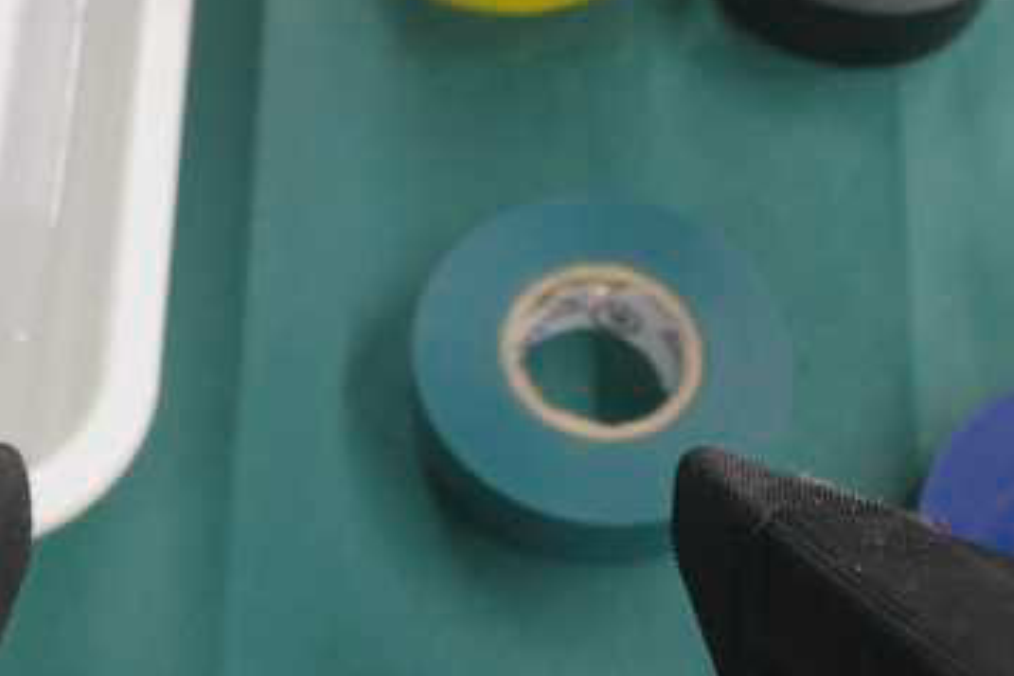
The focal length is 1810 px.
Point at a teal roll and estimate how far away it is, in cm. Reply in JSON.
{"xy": [572, 487], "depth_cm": 32.1}
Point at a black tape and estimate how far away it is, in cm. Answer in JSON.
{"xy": [825, 4], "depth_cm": 37.5}
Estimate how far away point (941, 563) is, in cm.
12.4
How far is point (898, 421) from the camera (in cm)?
35.0
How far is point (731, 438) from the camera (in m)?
0.33
